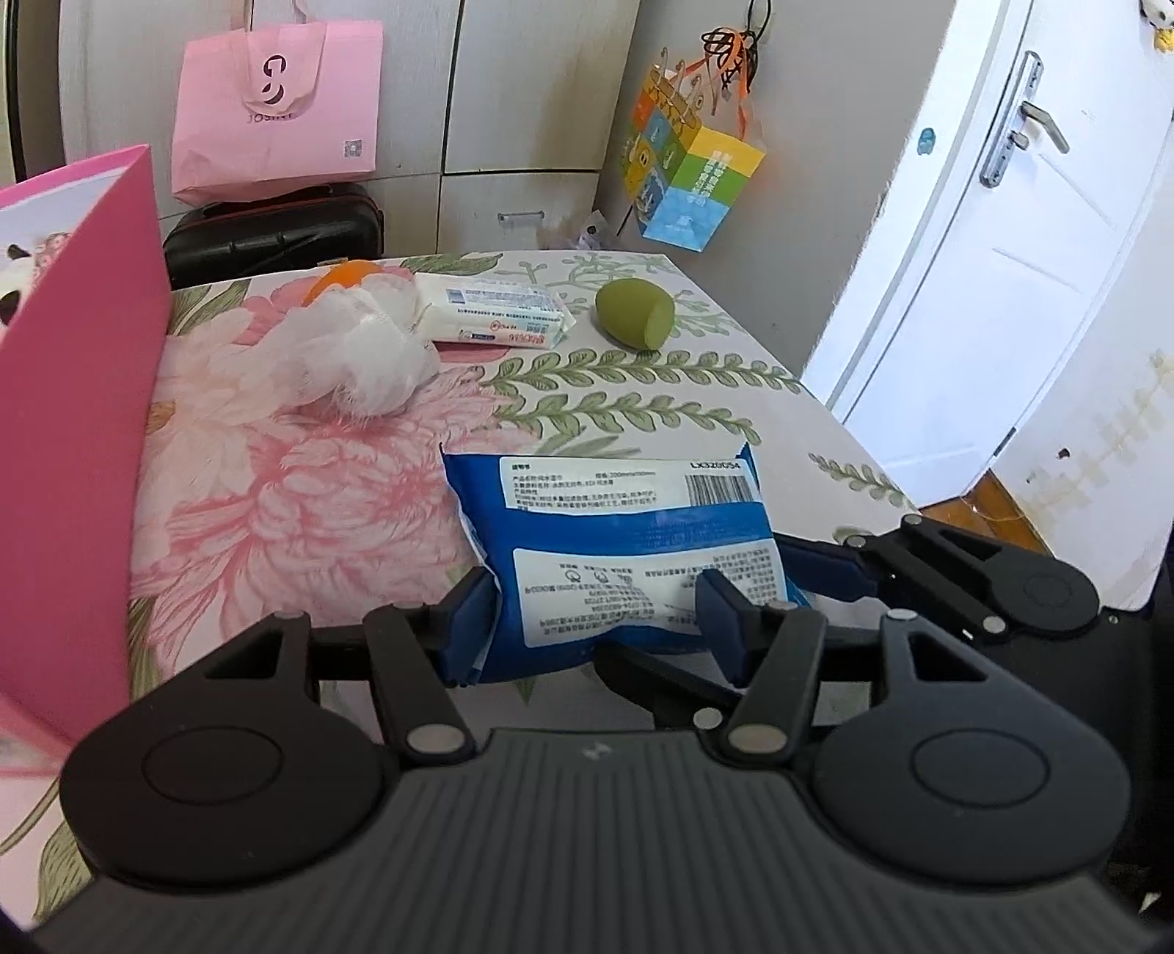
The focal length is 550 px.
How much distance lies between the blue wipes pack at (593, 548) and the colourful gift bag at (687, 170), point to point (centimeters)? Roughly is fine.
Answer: 66
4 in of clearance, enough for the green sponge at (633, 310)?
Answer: Yes
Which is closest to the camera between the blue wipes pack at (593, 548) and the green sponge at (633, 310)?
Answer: blue wipes pack
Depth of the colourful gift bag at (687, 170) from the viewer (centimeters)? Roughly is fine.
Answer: 66
